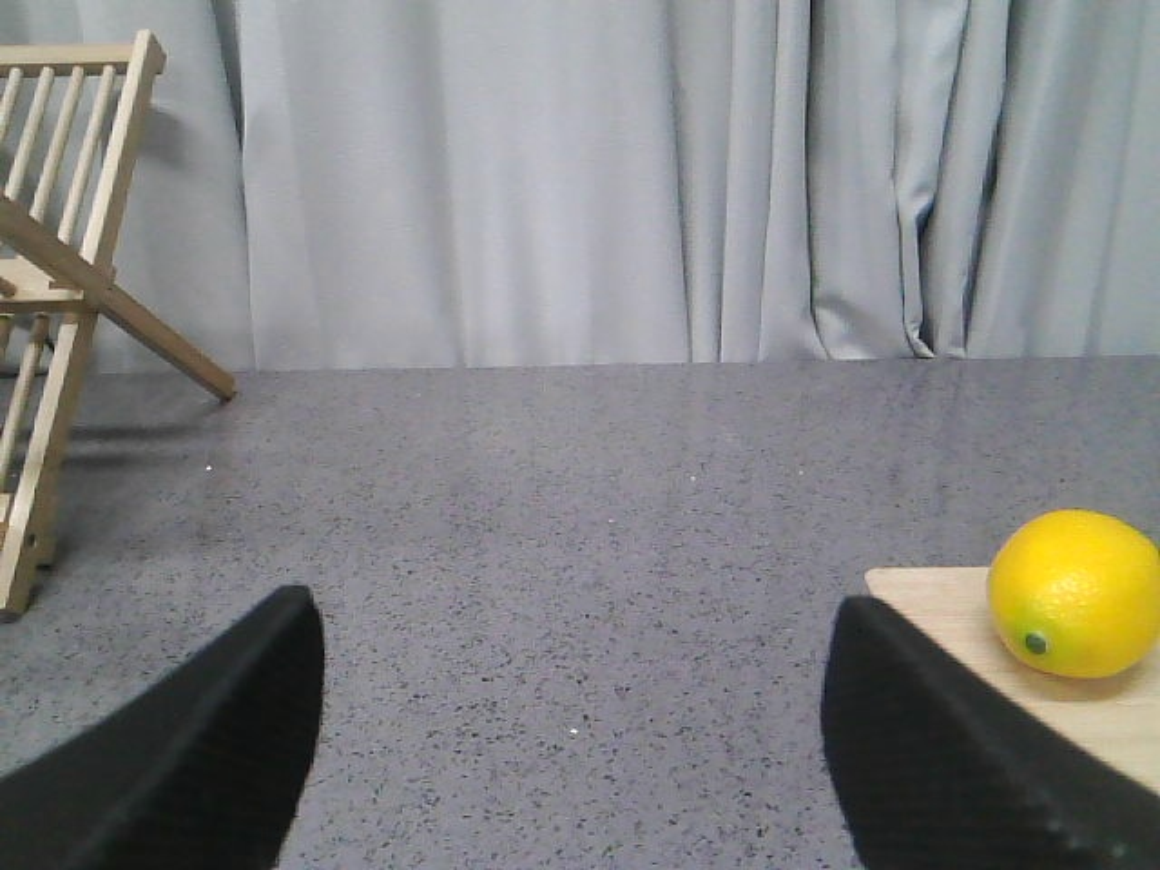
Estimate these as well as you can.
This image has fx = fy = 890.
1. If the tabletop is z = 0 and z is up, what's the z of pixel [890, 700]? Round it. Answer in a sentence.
Its height is 22 centimeters.
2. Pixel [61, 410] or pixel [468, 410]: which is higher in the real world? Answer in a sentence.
It's pixel [61, 410].
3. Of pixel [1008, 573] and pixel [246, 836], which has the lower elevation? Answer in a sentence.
Pixel [1008, 573] is lower.
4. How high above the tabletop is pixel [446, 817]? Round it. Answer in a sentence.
It's 0 centimeters up.
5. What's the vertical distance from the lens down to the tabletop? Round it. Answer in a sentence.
It's 29 centimeters up.
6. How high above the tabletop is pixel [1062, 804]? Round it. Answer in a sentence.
Its height is 23 centimeters.
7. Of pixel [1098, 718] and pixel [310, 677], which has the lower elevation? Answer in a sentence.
It's pixel [1098, 718].
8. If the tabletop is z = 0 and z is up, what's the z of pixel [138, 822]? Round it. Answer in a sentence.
It's 23 centimeters up.
